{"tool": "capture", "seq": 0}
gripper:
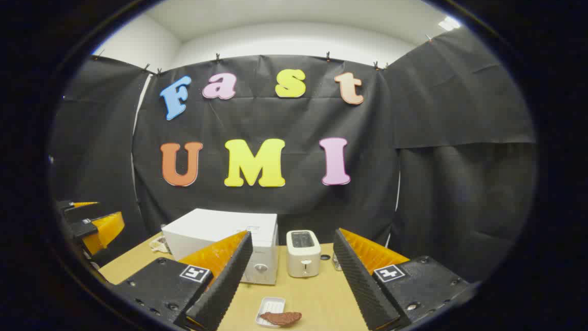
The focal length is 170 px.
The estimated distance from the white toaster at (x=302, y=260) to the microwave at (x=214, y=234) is 0.34 m.
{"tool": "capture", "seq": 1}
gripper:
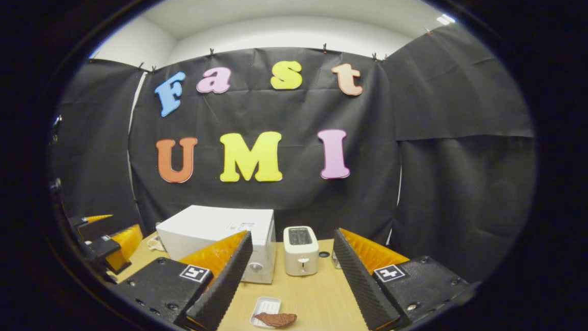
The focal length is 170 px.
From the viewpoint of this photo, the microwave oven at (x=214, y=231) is 0.46 m away.
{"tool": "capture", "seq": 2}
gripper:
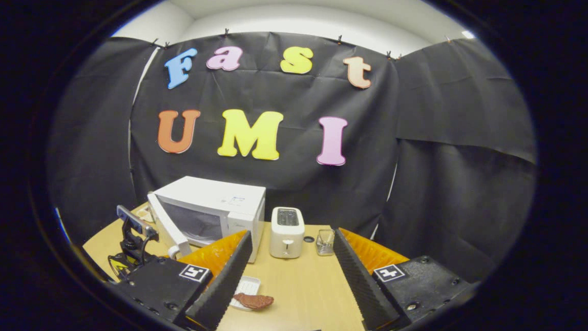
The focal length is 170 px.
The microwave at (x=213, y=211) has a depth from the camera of 0.46 m.
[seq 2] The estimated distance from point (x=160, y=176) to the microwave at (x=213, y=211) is 0.72 m.
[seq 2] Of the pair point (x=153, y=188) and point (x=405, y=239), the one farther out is point (x=153, y=188).
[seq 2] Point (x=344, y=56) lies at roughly 0.84 m from the camera.
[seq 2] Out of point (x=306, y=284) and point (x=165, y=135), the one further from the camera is point (x=165, y=135).
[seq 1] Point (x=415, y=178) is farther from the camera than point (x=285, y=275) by 0.24 m.
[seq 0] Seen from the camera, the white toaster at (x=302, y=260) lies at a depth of 0.51 m.
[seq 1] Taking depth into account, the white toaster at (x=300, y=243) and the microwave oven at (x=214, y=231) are 0.32 m apart.
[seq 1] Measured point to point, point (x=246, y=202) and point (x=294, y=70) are 0.97 m apart.
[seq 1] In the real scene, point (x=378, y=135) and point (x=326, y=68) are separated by 0.60 m, point to point.
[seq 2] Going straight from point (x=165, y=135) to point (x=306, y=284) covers 1.16 m.
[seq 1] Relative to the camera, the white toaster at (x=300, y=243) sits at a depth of 0.56 m.
